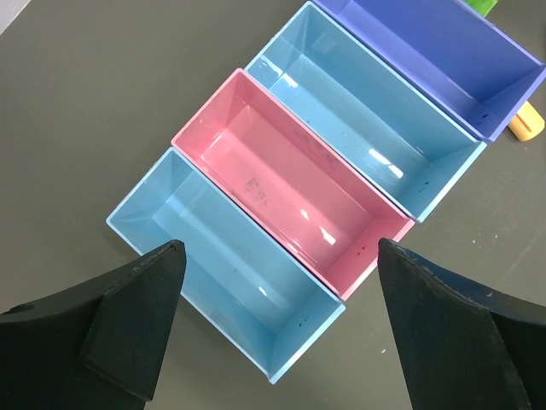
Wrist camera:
Input: What's the spatial distance between the spot at pixel (145, 82) and the spot at pixel (139, 337)?
A. 27.8 cm
B. 50.8 cm
Output: A. 27.8 cm
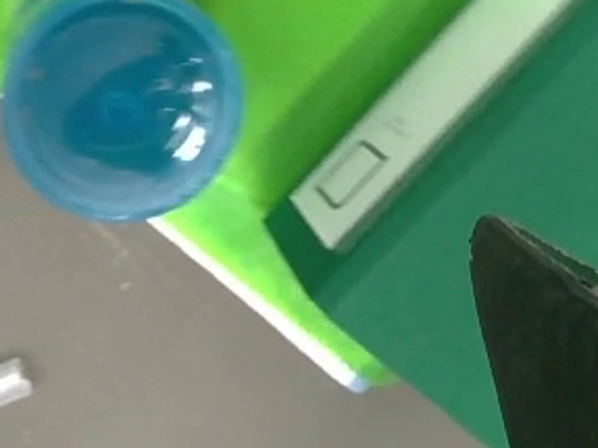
Input: What's the spatial distance between the spot at pixel (392, 215) and the spot at pixel (101, 317)?
A. 22.2 cm
B. 13.1 cm
Output: B. 13.1 cm
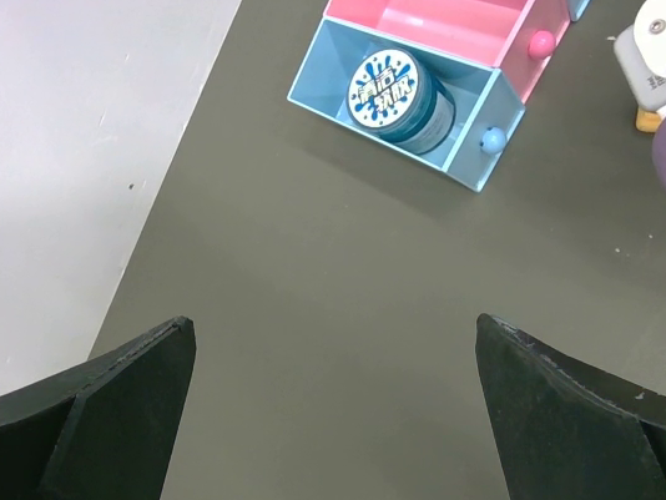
Input: What's the spatial distance between the spot at pixel (142, 443) and the spot at pixel (408, 142)?
A. 10.1 cm
B. 18.0 cm
C. 57.0 cm
D. 32.0 cm
Output: D. 32.0 cm
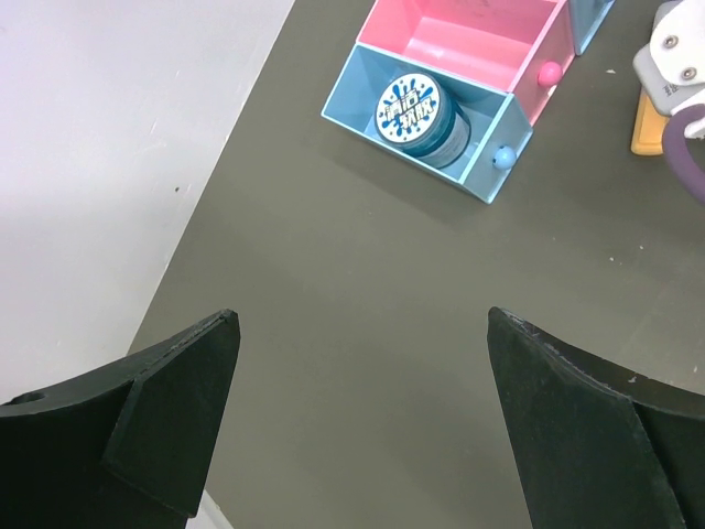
Input: What's the spatial distance between the spot at pixel (167, 486) and the spot at pixel (353, 484)?
A. 150.0 cm
B. 73.7 cm
C. 305.2 cm
D. 36.2 cm
Output: D. 36.2 cm
